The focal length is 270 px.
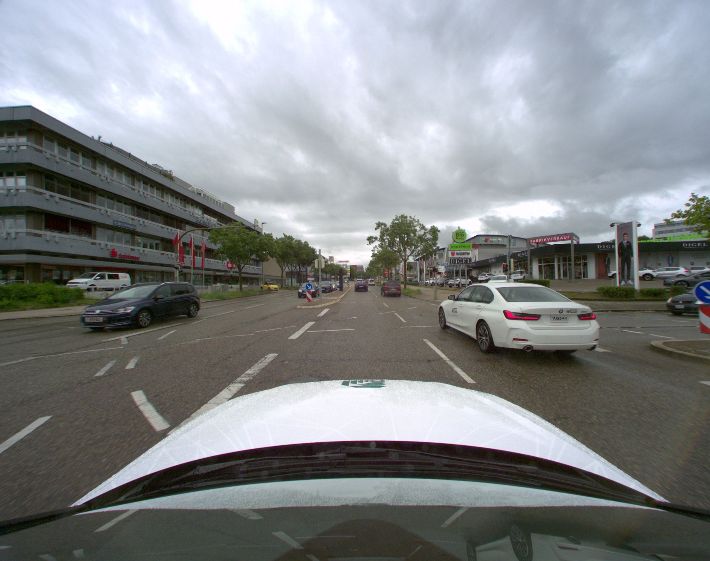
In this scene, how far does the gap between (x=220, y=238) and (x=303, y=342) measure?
29917 millimetres

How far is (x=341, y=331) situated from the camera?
8.15m

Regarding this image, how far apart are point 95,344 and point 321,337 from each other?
19.2ft

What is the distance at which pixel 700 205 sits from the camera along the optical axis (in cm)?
1751

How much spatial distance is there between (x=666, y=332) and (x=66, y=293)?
3397cm

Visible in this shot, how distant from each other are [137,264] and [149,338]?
122 ft

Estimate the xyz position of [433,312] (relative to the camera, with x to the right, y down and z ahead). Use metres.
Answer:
(3.53, 1.59, 12.74)

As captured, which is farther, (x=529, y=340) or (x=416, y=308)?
(x=416, y=308)

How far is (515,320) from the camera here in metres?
4.51

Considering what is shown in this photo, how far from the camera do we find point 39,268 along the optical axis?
83.0ft

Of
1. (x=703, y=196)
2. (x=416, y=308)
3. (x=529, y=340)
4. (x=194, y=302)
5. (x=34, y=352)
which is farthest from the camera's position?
(x=703, y=196)

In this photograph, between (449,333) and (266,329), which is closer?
(449,333)

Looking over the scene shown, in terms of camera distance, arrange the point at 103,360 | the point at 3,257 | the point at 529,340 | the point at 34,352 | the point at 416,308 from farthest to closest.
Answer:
the point at 3,257
the point at 416,308
the point at 34,352
the point at 103,360
the point at 529,340

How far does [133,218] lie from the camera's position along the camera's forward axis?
34.3 m

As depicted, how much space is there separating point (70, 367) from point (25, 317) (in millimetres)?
16900

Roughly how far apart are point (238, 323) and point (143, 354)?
410cm

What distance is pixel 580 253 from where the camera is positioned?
118 ft

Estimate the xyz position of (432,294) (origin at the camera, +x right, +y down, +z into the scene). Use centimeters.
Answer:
(733, 149, 2685)

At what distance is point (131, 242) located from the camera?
35346mm

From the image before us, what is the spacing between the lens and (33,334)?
345 inches

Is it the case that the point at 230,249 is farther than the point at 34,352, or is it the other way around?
the point at 230,249

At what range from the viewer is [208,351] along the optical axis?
5.90 metres

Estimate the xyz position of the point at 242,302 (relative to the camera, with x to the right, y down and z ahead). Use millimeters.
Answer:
(-9317, 1863, 21045)
